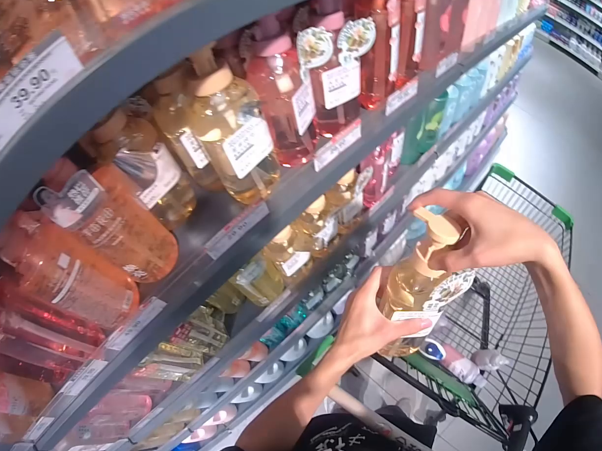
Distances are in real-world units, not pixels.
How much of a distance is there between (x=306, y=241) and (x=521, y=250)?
0.43m

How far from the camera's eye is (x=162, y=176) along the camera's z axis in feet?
1.17

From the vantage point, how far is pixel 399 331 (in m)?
0.34

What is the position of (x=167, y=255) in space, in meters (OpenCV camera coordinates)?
(-0.188, 0.042, 0.393)

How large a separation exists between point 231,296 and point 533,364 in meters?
0.78

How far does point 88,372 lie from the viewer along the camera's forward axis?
0.31 meters

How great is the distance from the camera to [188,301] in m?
0.39

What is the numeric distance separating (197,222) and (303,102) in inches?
9.48

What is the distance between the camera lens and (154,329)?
0.38 meters

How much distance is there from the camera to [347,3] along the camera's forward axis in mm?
352

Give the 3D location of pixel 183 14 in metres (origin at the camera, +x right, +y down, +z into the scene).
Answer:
(-0.090, -0.159, 0.173)

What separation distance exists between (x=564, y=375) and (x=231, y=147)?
18.62 inches

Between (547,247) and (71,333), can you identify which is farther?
(71,333)

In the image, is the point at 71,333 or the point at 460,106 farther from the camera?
the point at 460,106

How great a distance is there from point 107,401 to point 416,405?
126.1 cm

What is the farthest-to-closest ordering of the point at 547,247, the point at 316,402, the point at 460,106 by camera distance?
the point at 460,106 > the point at 316,402 > the point at 547,247

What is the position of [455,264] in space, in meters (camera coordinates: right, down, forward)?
(0.148, 0.038, 0.262)

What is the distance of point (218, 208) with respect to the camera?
0.46 metres

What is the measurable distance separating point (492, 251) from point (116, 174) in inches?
15.36

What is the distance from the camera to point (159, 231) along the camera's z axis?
1.205 feet

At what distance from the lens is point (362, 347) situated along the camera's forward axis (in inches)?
13.48

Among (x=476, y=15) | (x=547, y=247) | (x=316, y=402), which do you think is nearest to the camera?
(x=547, y=247)
